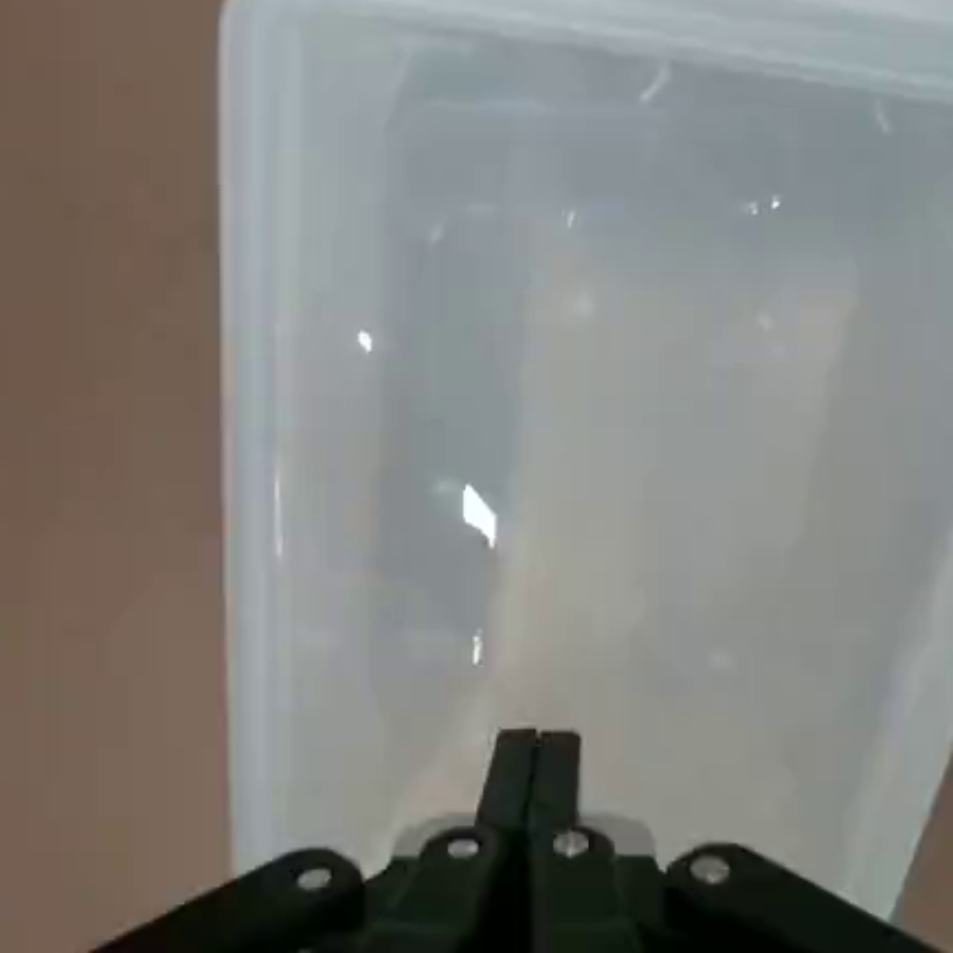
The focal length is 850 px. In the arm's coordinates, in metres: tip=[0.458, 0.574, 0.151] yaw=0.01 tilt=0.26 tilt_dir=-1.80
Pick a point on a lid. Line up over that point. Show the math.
Lid: pixel (668, 288)
Going straight down, the gripper lands at: (591, 494)
Error right in the picture ~ 0.024 m
Error up in the picture ~ 0.066 m
Picture right, in the arm's axes = (cos(yaw), sin(yaw)) = (cos(0.01), sin(0.01)) = (1.000, 0.010)
Picture up, in the arm's axes = (-sin(yaw), cos(yaw)) = (-0.010, 1.000)
Move = error right * picture right + error up * picture up = 0.024 * (1.000, 0.010) + 0.066 * (-0.010, 1.000) = (0.023, 0.066) m
New position = tip + move = (0.458, 0.574) + (0.023, 0.066) = (0.481, 0.640) m
Length of the move = sqrt(0.023**2 + 0.066**2) = 0.070 m
Lined up already (within 0.02 m)? 0.070 >= 0.02, so no
